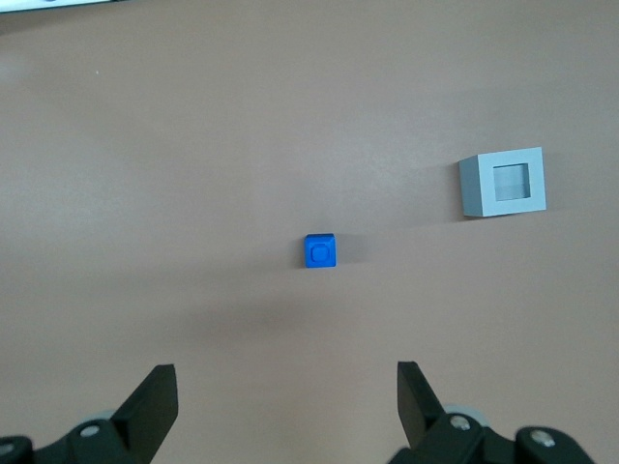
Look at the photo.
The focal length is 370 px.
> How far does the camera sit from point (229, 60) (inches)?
About 24.2in from the camera.
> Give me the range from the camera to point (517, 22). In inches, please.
The depth is 23.3in.
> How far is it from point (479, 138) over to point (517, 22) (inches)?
Best guess: 7.6in.
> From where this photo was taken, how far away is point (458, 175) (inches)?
It's roughly 24.1in from the lens.
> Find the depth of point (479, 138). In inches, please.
About 23.9in.
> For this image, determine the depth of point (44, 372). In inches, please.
Depth: 26.2in.
